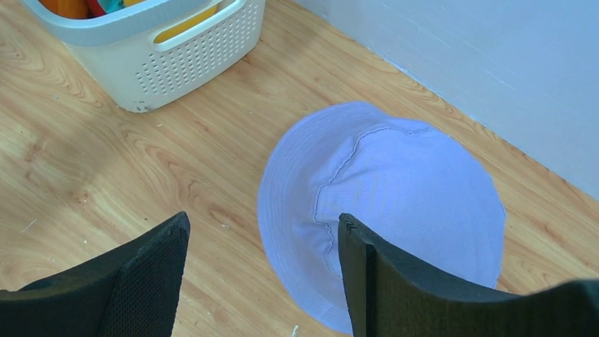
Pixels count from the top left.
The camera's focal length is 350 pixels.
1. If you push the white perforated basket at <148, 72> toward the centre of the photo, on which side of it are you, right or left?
left
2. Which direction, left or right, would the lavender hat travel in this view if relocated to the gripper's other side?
left
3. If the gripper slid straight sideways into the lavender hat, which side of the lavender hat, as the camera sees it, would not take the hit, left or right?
right
